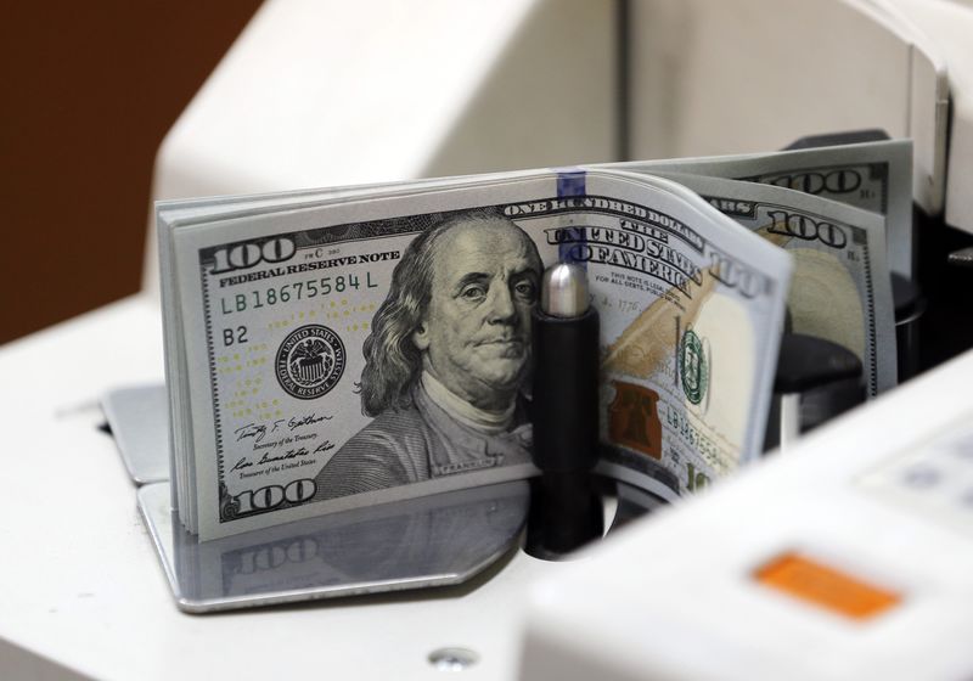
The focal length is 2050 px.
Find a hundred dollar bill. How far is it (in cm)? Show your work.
Pixel: (450, 341)
Edge pixels: (168, 365), (781, 307)
Size in the image = √((781 − 168)² + (365 − 307)²) = 616 px
Real size ≈ 12.7 cm
Depth = focal length × real size / size in the image = 2050 × 12.7 / 616 = 42.3 cm
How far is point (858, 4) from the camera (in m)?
0.475
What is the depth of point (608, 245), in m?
0.429
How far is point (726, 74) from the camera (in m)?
0.522
